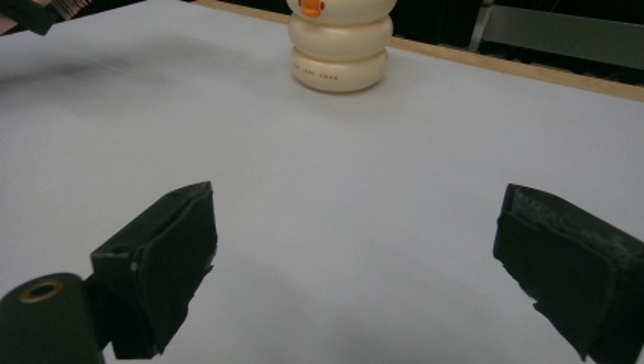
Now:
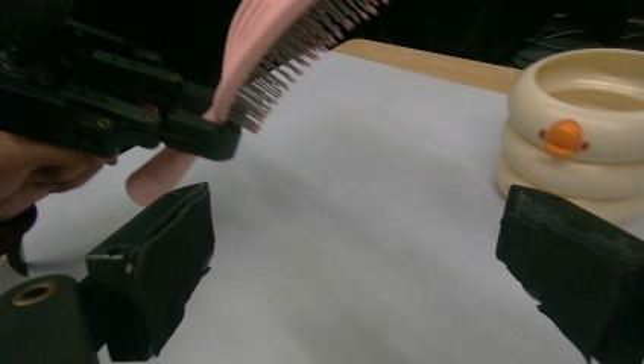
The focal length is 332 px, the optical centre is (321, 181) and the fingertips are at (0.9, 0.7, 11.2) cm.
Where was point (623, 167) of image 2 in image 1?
[365, 27]
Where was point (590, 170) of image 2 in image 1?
[339, 33]
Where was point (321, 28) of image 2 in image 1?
out of view
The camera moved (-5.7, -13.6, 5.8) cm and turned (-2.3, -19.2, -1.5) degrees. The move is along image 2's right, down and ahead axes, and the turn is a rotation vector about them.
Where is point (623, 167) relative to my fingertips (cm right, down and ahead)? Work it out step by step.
Same point in image 1: (365, 27)
Lens distortion: small
Corrected for the turn = (365, 27) rotated by (2.3, 19.2, 1.5) degrees = (496, -5)
Shift in y = -5 - 167 = -172 px
Pixels from centre = -5 - 181 = -186 px
Depth = (focal length × move down - pixels from centre × move ahead) / shift = (332 × (-13.6) - (-186) × 5.8) / (-172) = (-4515.2 - (-1078.8)) / (-172) = -3436.4 / (-172) = 20.0 cm
Right of the camera ≈ 18.4 cm
Down from the camera ≈ -0.9 cm
Offset = (right, down, depth) - fingertips = (18.4, -0.9, 20.0) - (0.9, 0.7, 11.2) = (17.5, -1.6, 8.8) cm
If I closed now, would that point be between the fingertips? no
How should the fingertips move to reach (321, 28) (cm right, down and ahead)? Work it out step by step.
Same point in image 1: out of view, so can't triangulate
Depth ≈ 15.1 cm
Right of the camera = (x - centre x) × depth / focal length = (321 - 321) × 15.1 / 332 = 0.0 cm
Down from the camera = (y - centre y) × depth / focal length = (28 - 181) × 15.1 / 332 = -7.0 cm
Offset = (right, down, depth) - fingertips = (0.0, -7.0, 15.1) - (0.9, 0.7, 11.2) = (-0.9, -7.7, 3.9) cm
If I closed now, would that point be between the fingertips? no
